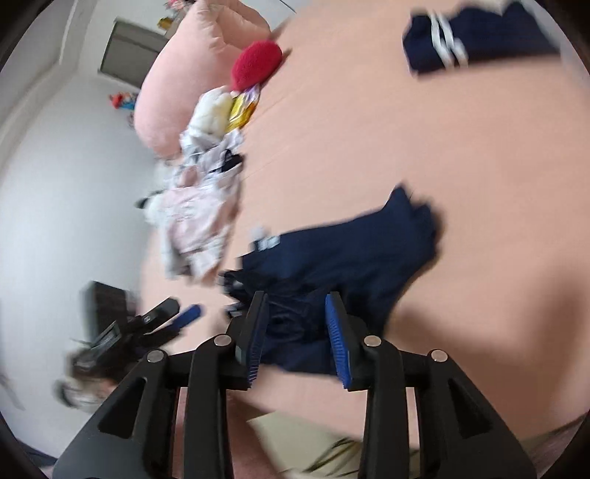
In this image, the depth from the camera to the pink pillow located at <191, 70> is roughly 0.63 metres.
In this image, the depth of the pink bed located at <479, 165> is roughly 0.12 metres.
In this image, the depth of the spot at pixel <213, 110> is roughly 0.52 metres.
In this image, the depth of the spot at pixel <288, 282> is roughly 0.22 metres.
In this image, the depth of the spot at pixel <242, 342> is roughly 0.08 metres.
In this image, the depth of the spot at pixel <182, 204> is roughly 0.42 metres.
